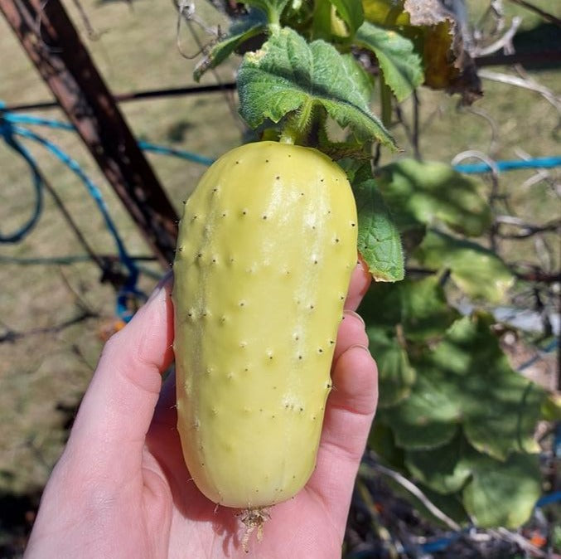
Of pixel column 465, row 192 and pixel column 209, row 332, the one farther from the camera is pixel column 465, row 192.
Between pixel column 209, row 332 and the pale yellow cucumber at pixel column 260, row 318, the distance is 1.9 cm.
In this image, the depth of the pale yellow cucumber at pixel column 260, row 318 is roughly 33.3 cm.
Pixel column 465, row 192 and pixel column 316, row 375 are 15.8 cm apart.
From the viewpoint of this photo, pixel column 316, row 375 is 34.3 cm away.
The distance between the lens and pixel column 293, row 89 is 33.2 cm.
